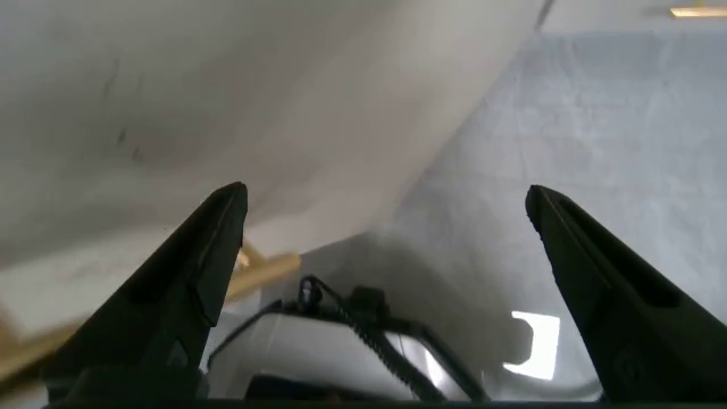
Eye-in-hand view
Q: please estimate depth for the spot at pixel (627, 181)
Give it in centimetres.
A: Maybe 66.1 centimetres.
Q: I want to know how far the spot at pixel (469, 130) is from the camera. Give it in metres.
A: It's about 0.733 metres away.
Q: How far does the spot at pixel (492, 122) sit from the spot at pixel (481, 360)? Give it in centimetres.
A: Estimated: 46.6 centimetres.
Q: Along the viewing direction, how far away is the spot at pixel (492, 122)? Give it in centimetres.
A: I'd estimate 72.3 centimetres.
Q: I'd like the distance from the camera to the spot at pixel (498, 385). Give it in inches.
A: I'd estimate 28.2 inches.
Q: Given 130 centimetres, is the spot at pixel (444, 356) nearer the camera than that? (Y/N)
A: Y
